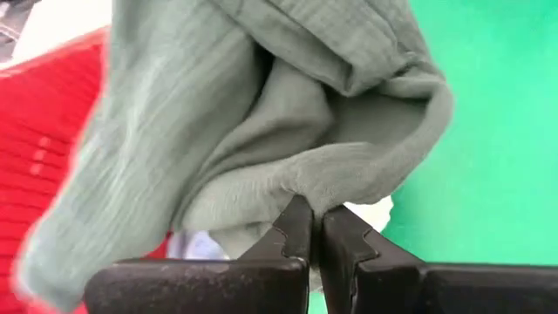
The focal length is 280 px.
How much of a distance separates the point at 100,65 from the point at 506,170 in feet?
2.035

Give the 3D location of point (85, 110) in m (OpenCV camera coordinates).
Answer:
(-0.406, -0.103, 0.581)

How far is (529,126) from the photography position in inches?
14.03

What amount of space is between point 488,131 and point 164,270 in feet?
1.467

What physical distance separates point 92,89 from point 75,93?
0.131ft

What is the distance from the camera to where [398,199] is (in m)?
0.377

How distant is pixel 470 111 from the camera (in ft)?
1.276

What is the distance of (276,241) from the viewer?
2.67 inches

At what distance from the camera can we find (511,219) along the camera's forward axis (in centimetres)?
33.0

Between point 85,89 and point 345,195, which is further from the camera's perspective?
point 85,89

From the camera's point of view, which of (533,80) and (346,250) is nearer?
(346,250)

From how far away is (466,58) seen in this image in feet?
1.369

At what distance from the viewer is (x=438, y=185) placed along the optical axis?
368 mm

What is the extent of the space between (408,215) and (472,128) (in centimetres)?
14.8

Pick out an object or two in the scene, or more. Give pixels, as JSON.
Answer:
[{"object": "green-grey garment", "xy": [336, 178]}]

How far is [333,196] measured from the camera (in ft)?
0.309

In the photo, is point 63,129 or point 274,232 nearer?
point 274,232

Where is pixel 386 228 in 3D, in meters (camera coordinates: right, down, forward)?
(0.138, 0.091, 0.370)
